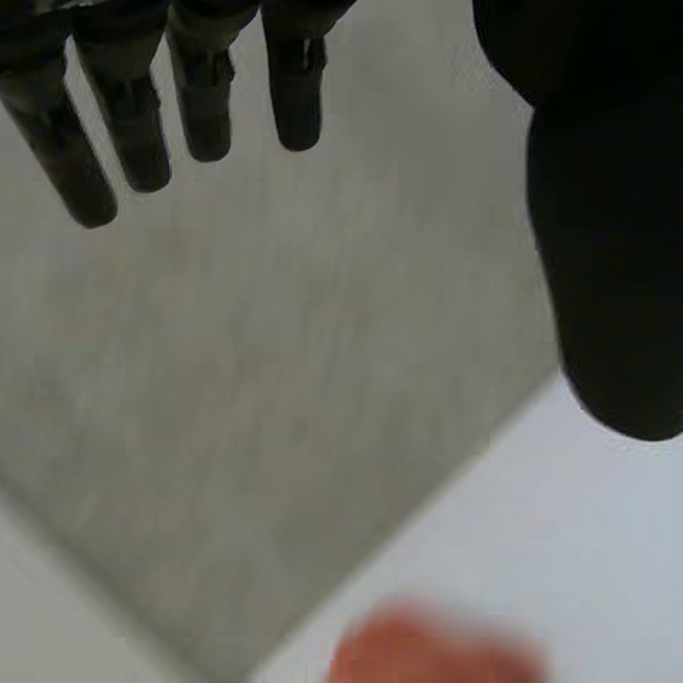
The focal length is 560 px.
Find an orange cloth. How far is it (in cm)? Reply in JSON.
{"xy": [436, 653], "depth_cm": 33.7}
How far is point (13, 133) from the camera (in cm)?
54.7
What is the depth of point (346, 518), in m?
0.623
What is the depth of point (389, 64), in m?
0.604
